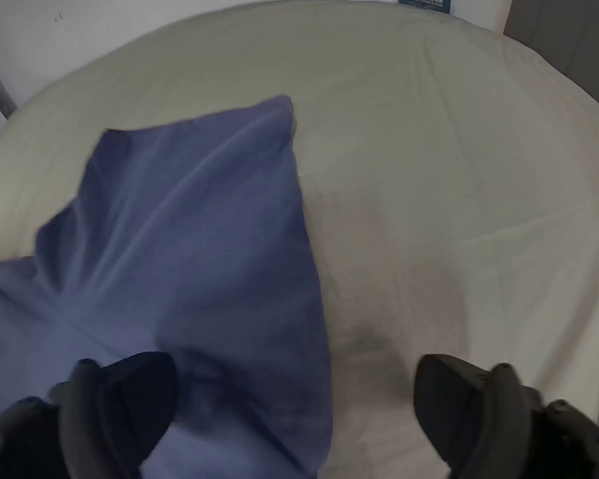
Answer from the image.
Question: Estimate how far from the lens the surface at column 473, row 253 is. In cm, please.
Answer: Approximately 11.5 cm.

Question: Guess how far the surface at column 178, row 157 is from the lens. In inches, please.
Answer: Approximately 6.3 in.

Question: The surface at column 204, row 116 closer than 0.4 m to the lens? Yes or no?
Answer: Yes.

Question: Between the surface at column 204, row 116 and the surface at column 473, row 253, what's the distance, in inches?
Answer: Approximately 8.5 in.

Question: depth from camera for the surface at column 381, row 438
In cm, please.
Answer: Approximately 8.2 cm.

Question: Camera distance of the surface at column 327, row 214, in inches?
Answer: Approximately 5.2 in.

